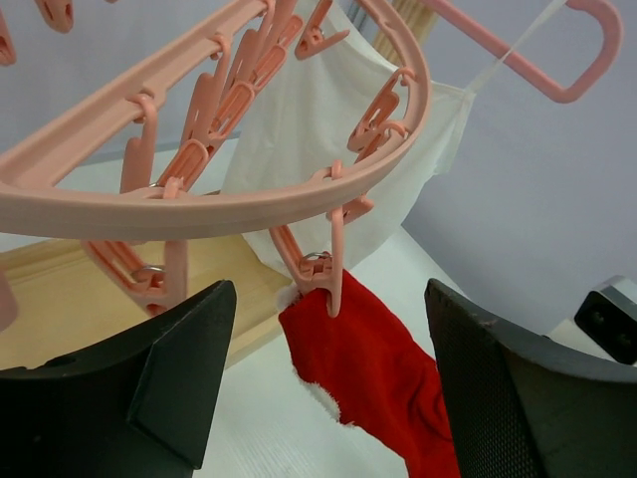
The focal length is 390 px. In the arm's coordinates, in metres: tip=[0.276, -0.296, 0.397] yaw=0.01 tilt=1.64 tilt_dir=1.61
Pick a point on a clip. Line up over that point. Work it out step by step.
Clip: pixel (328, 274)
Where the gripper would land: (300, 328)
Error right in the image ≈ 0.004 m
Error up in the image ≈ 0.015 m
Image right, in the arm's axes = (cos(yaw), sin(yaw)) = (cos(0.01), sin(0.01)) = (1.000, 0.010)
Image up, in the arm's axes = (-sin(yaw), cos(yaw)) = (-0.010, 1.000)
Move = error right × image right + error up × image up = 0.004 × (1.000, 0.010) + 0.015 × (-0.010, 1.000) = (0.004, 0.015) m
Target = tip + move = (0.276, -0.296) + (0.004, 0.015) = (0.280, -0.281) m
Length of the move = √(0.004² + 0.015²) = 0.016 m
Lined up before moving (within 0.02 m)? 0.016 < 0.02, so yes
